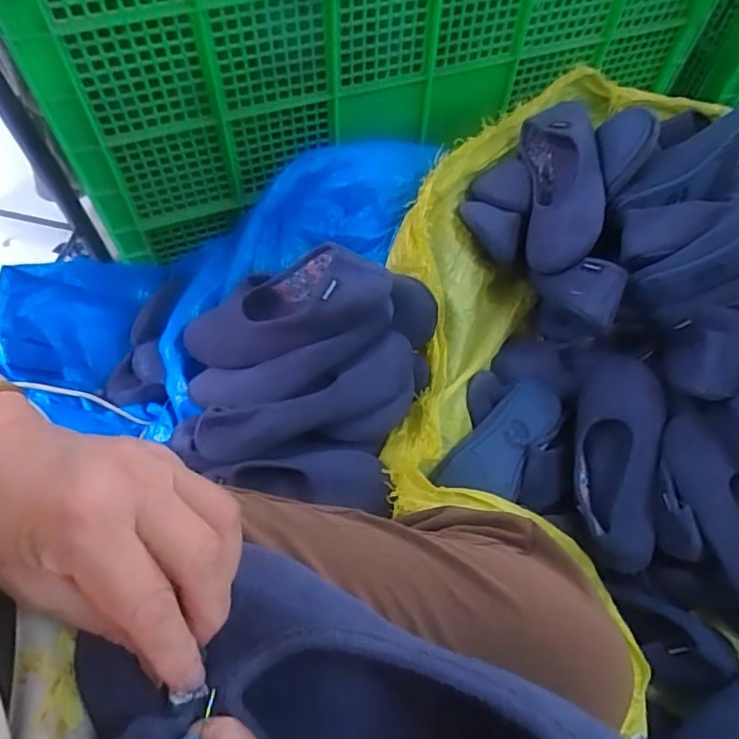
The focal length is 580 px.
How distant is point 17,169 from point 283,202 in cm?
88.4

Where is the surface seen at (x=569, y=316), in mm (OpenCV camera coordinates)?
(288, -76, 829)

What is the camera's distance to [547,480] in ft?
2.239

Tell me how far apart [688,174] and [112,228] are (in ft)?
2.620

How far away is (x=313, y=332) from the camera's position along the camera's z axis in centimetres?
64.0

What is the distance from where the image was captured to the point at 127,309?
0.885 m

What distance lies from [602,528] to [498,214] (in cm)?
40.8

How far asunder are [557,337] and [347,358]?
339mm

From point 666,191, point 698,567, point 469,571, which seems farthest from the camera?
point 666,191

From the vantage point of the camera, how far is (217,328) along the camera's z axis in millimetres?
670

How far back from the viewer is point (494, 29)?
2.691 feet

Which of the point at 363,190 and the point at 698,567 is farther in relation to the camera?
the point at 363,190

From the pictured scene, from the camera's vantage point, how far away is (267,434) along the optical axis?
0.652 metres

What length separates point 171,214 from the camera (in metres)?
0.874

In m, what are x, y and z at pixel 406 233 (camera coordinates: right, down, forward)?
(0.048, -0.177, 0.747)

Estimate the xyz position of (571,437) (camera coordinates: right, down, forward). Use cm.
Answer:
(26.2, 8.8, 74.5)

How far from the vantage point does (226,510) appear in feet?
0.769

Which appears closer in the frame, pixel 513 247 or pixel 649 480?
pixel 649 480

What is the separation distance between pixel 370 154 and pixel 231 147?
19.7 cm

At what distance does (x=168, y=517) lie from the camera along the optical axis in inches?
8.52

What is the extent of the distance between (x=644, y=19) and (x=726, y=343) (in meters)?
0.547

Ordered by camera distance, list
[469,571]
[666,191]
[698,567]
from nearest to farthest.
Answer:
[469,571], [698,567], [666,191]
